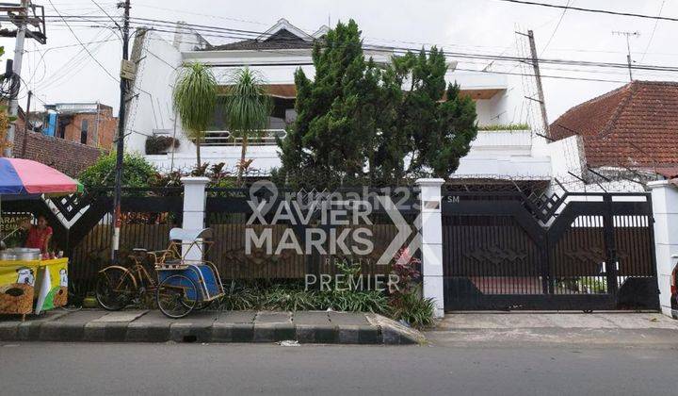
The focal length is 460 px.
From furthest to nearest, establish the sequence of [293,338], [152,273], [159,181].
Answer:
1. [159,181]
2. [152,273]
3. [293,338]

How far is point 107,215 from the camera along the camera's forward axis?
810 centimetres

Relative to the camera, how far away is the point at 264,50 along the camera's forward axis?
16797 mm

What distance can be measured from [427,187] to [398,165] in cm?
135

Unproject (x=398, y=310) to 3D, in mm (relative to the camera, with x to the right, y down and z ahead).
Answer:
(960, 1807, 7348)

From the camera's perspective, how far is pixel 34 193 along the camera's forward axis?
653cm

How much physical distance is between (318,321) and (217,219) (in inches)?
117

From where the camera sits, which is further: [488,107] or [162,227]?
[488,107]

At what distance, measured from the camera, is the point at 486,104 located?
708 inches

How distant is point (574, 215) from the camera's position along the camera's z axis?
810 centimetres

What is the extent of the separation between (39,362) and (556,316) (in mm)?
7518

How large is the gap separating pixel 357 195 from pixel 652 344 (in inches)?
193

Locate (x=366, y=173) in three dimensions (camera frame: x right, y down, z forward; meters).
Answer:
(0.56, -0.49, 9.30)

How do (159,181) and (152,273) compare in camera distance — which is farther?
(159,181)

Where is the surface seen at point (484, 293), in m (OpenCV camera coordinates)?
(2.52, 1.66, 7.93)

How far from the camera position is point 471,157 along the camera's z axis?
1378cm

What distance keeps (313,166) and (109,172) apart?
494cm

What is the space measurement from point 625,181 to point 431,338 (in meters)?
7.86

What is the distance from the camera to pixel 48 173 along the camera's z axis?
6879mm

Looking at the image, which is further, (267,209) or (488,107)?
(488,107)

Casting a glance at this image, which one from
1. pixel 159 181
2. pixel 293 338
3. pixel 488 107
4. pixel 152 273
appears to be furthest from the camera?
pixel 488 107

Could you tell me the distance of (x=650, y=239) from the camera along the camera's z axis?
26.6ft

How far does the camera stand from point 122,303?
7.34 m
